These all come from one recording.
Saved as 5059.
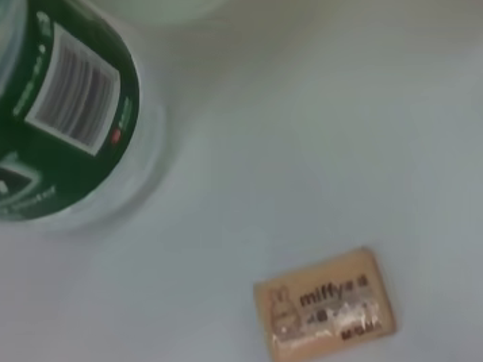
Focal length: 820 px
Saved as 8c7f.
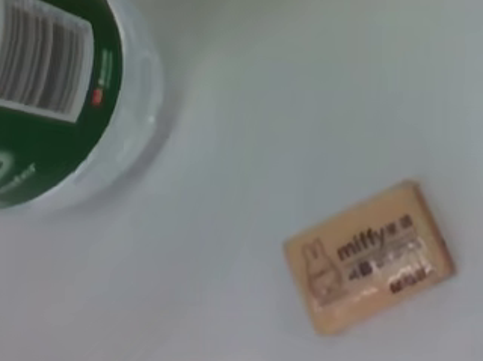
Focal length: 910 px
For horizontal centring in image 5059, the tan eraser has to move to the left.
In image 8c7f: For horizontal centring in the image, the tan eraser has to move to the left.
